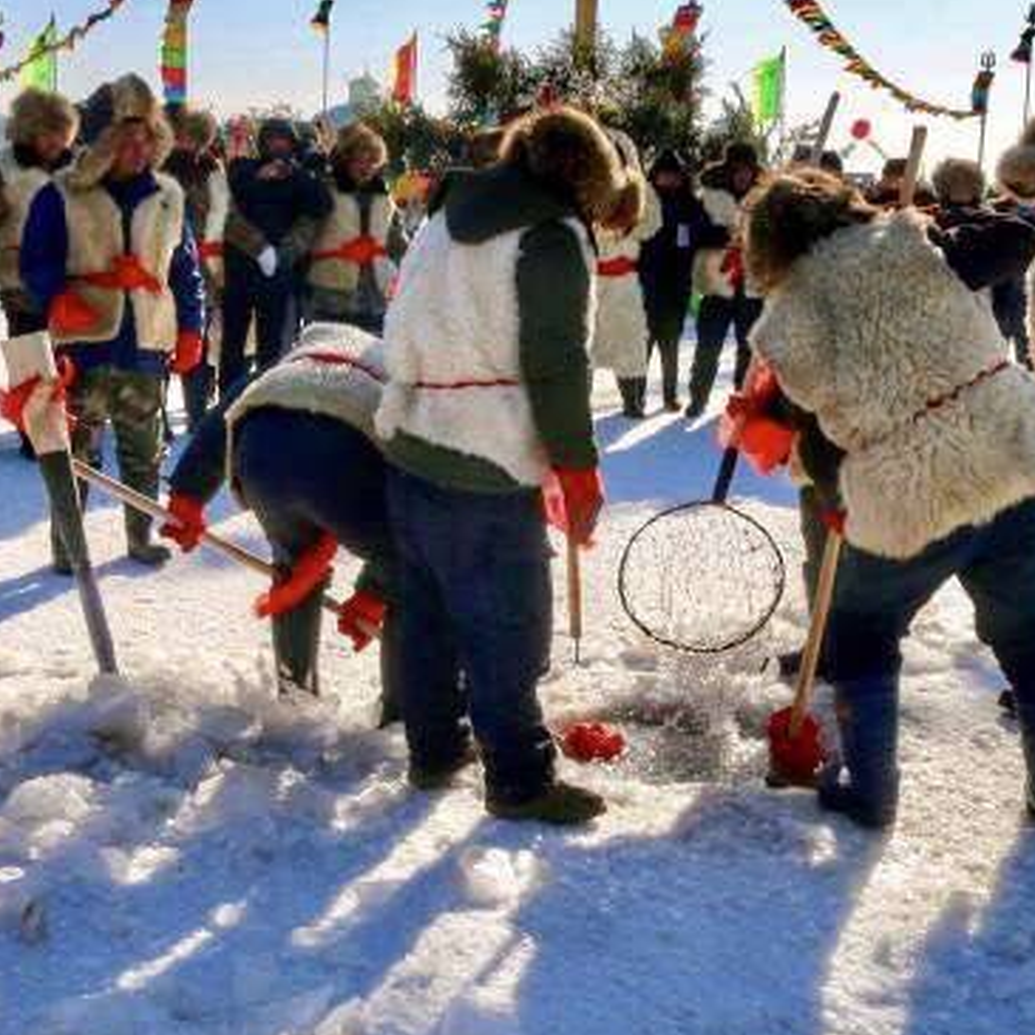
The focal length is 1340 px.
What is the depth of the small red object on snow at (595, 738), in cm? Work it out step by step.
Edge pixels: (557, 741), (625, 741)
True size ~ 19.4 cm
Apparent size = 625 - 557 = 68 px
Depth = focal length * true size / apparent size = 1340 * 19.4 / 68 = 382.3 cm
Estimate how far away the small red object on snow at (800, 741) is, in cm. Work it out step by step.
Edge pixels: (795, 706), (795, 787)
True size ~ 22.2 cm
Apparent size = 787 - 706 = 81 px
Depth = focal length * true size / apparent size = 1340 * 22.2 / 81 = 367.3 cm
